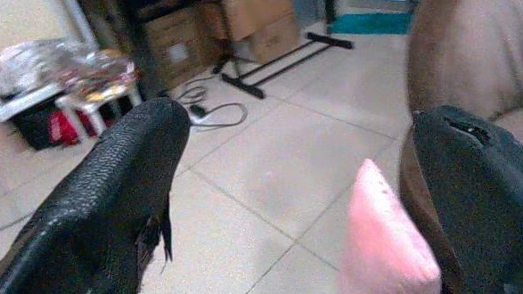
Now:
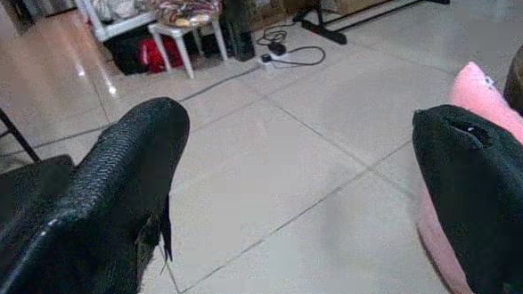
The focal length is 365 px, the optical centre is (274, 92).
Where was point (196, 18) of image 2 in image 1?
[110, 90]
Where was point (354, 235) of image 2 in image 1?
out of view
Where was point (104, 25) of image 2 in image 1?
[3, 102]
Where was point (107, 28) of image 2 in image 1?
[7, 105]
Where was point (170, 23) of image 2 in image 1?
[82, 96]
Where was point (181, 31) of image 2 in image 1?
[95, 105]
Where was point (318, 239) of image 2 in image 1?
out of view
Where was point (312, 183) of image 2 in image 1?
[244, 265]
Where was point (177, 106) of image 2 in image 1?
on the gripper
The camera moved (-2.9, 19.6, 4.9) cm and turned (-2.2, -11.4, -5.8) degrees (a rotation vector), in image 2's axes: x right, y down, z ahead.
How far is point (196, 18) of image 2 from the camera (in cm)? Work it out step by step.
In image 1: (110, 90)
Lens distortion: small
Corrected for the turn = (110, 90) rotated by (2.2, 11.4, 5.8) degrees = (192, 65)
Shift in y = 65 − 18 = 47 px
Pixels from centre = 65 − 92 = -27 px
Depth = (focal length × move down − pixels from centre × move ahead) / shift = (365 × 19.6 − (-27) × 4.9) / 47 = (7154 − (-132.3)) / 47 = 7286.3 / 47 = 155.0 cm
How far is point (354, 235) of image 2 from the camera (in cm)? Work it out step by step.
In image 1: out of view, so can't triangulate
Depth by eye ≈ 83.5 cm
